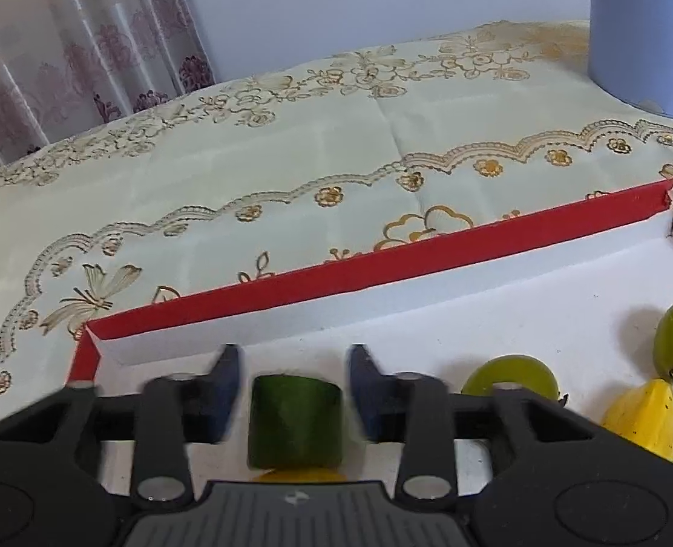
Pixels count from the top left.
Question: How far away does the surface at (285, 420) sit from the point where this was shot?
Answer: 0.146 m

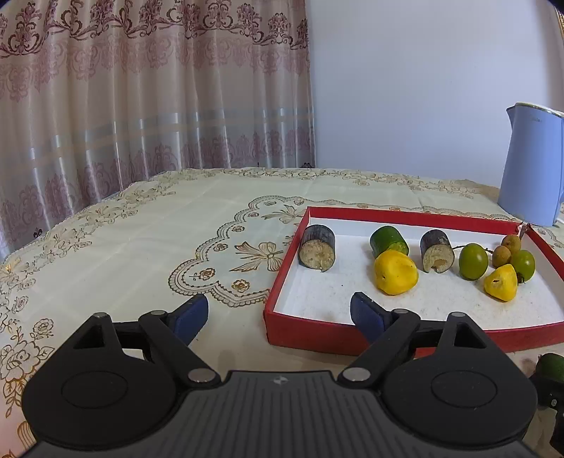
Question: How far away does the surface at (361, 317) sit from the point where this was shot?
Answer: 0.127 m

